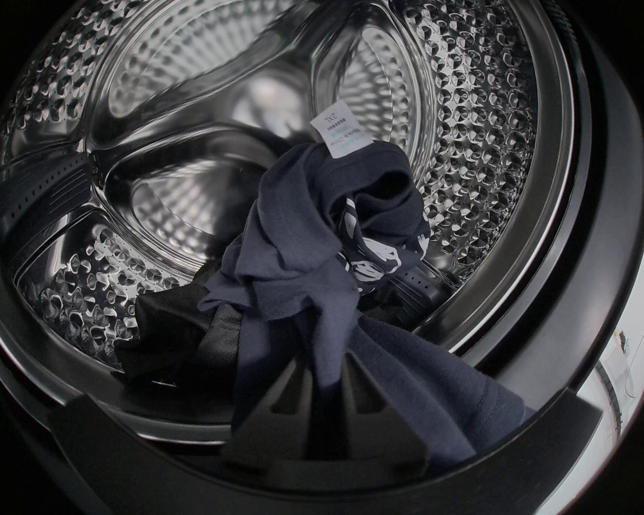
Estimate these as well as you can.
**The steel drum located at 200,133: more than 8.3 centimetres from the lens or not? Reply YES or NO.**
YES

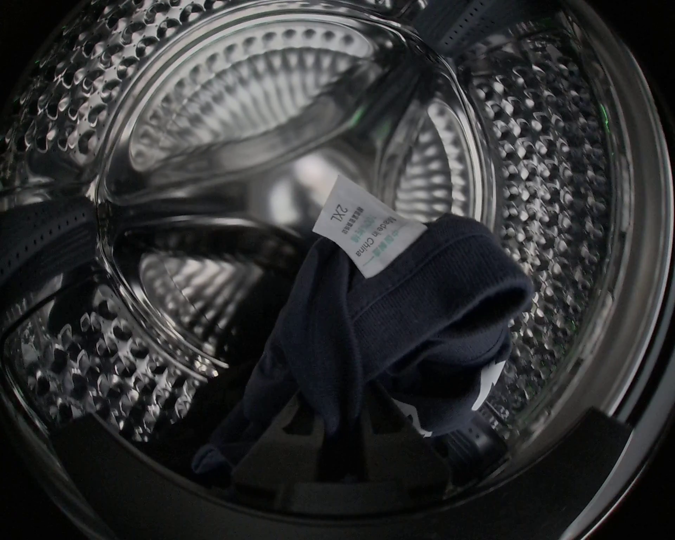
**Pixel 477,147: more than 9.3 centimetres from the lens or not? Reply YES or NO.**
YES

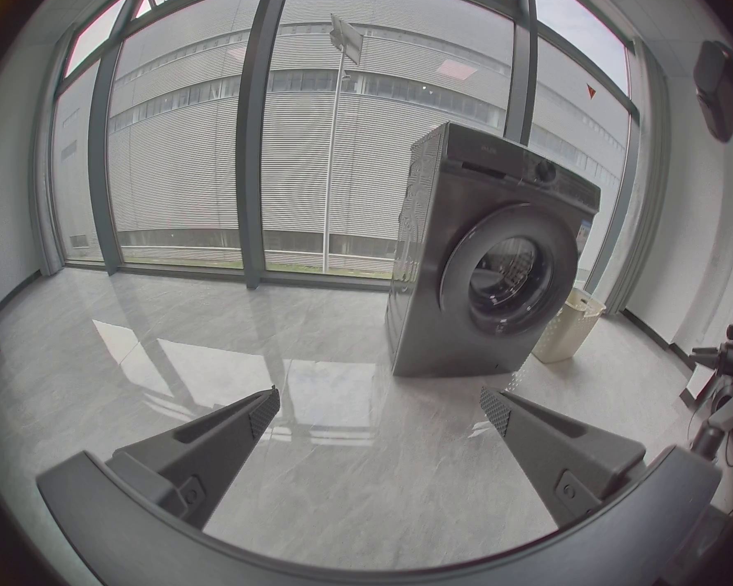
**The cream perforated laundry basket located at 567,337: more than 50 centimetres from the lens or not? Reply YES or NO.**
YES

